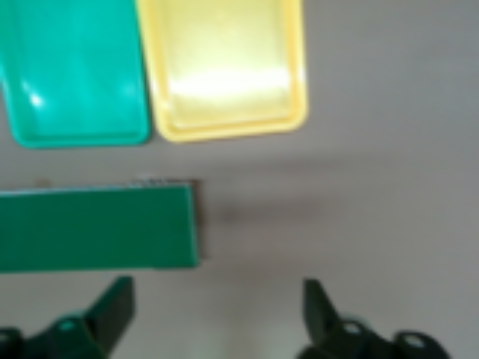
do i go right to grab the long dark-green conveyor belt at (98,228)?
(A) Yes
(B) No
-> (B) No
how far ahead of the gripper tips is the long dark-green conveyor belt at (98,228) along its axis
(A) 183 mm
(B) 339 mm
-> (B) 339 mm
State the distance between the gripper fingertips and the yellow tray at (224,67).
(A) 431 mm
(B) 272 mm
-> (A) 431 mm
